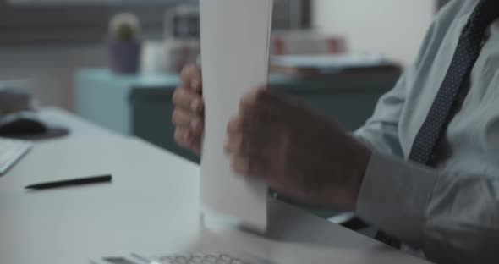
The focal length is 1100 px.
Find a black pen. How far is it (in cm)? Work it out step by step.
Pixel: (72, 183)
Opposite edges: (24, 188), (112, 178)
Apparent size = √((112 − 24)² + (188 − 178)²) = 89 px
True size ≈ 13.7 cm
Depth = focal length × true size ÷ apparent size = 1100 × 13.7 ÷ 89 = 169.3 cm
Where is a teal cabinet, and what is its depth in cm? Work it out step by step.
Pixel: (158, 90)
Opposite edges: (77, 105), (394, 82)
Apparent size = √((394 − 77)² + (105 − 82)²) = 318 px
True size ≈ 78.3 cm
Depth = focal length × true size ÷ apparent size = 1100 × 78.3 ÷ 318 = 270.8 cm
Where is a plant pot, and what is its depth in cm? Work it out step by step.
Pixel: (124, 57)
Opposite edges: (119, 41), (130, 74)
Apparent size = √((130 − 119)² + (74 − 41)²) = 35 px
True size ≈ 8.4 cm
Depth = focal length × true size ÷ apparent size = 1100 × 8.4 ÷ 35 = 264.0 cm
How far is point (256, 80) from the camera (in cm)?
145.5
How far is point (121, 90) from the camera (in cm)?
259.8
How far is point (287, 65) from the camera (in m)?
2.779
